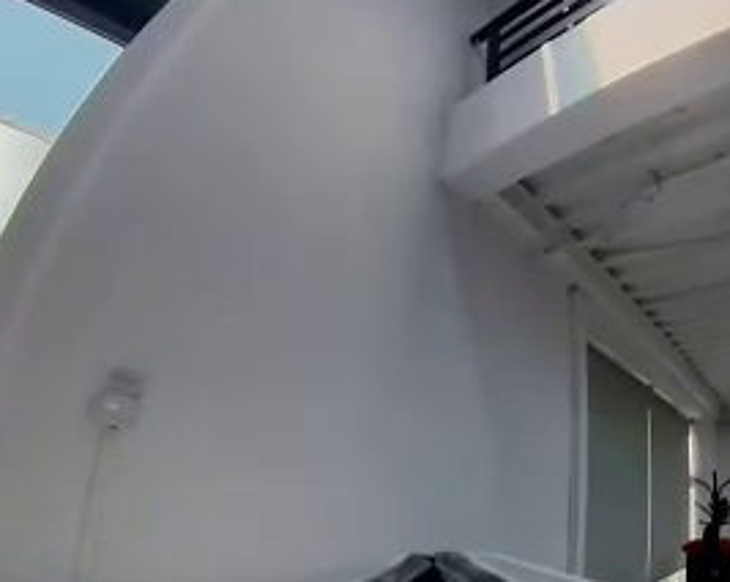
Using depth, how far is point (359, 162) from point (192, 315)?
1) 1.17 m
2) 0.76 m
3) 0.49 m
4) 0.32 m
2)
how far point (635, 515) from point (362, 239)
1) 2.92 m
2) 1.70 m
1)
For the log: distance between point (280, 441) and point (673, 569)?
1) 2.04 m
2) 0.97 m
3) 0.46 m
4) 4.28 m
4)
